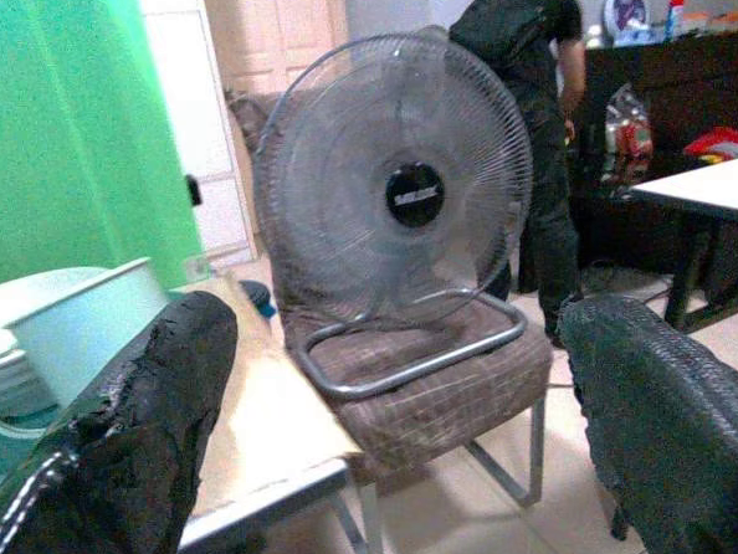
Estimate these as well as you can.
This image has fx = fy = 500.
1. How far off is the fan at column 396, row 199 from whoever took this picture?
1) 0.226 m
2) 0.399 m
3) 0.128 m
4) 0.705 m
4)
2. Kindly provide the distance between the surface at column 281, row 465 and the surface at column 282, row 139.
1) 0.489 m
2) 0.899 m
1)
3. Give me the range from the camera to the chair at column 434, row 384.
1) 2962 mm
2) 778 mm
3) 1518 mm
2)
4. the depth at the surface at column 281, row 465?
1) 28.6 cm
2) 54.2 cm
1)
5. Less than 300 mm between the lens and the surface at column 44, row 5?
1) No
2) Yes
1)
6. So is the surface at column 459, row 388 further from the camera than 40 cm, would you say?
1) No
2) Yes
2)
